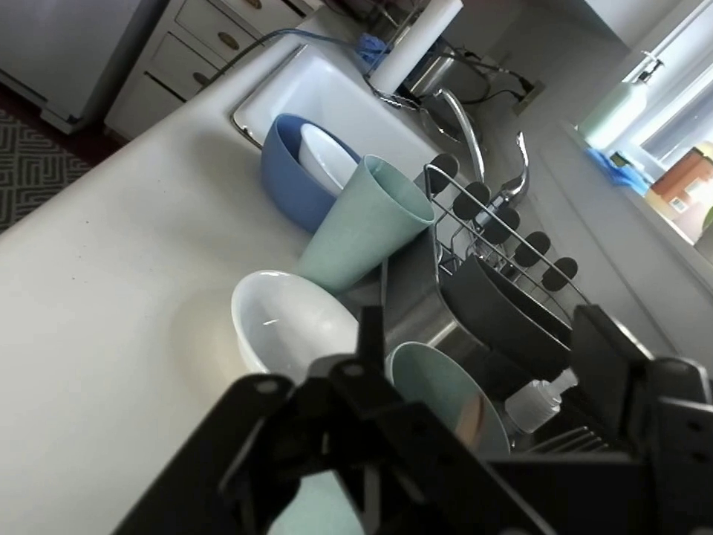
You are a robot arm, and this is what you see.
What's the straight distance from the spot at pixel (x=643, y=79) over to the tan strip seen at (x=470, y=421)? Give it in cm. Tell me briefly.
105.5 cm

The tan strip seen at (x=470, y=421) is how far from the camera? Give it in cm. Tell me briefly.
Approximately 30.8 cm.

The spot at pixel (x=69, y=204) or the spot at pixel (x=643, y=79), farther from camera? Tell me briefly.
The spot at pixel (x=643, y=79) is the more distant one.

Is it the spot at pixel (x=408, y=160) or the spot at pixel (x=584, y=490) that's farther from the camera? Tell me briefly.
I'd go with the spot at pixel (x=408, y=160).

